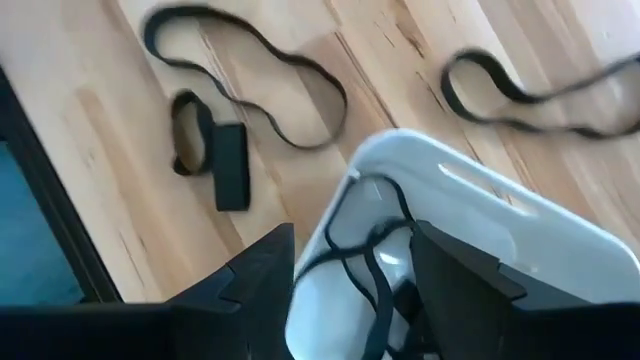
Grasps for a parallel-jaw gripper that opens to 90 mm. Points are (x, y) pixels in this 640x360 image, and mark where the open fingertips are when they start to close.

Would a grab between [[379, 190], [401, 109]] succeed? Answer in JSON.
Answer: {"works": true}

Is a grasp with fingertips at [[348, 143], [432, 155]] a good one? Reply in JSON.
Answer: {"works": false, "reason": "finger_hits_object"}

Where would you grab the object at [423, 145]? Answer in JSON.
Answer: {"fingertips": [[411, 184], [414, 121]]}

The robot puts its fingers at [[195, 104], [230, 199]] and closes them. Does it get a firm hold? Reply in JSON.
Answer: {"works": false, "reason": "too_narrow"}

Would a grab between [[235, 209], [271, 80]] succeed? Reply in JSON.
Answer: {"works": false, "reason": "slips"}

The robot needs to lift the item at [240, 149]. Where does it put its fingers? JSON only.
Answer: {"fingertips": [[162, 154], [263, 149]]}

